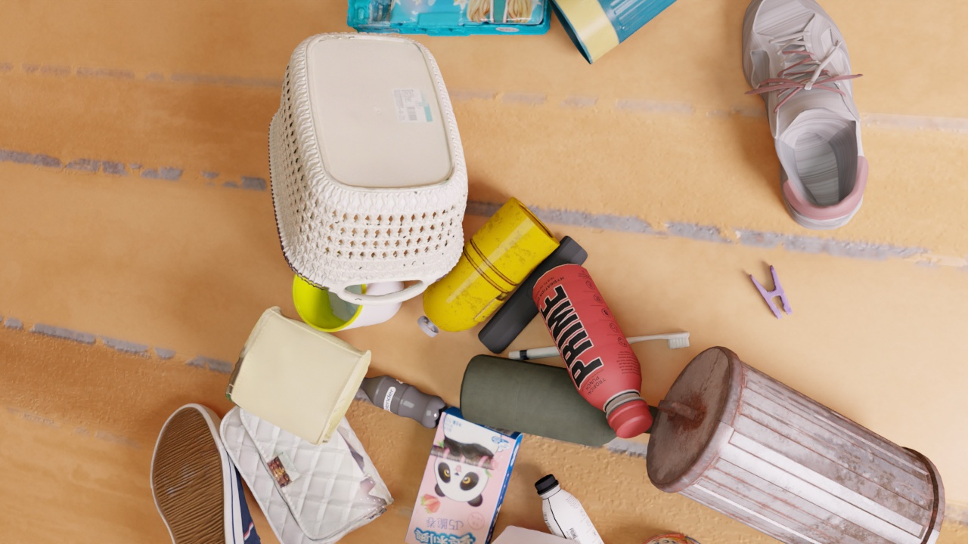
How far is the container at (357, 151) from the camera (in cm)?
66.7
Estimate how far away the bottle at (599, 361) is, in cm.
65.0
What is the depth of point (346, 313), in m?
0.702
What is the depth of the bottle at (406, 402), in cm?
76.5
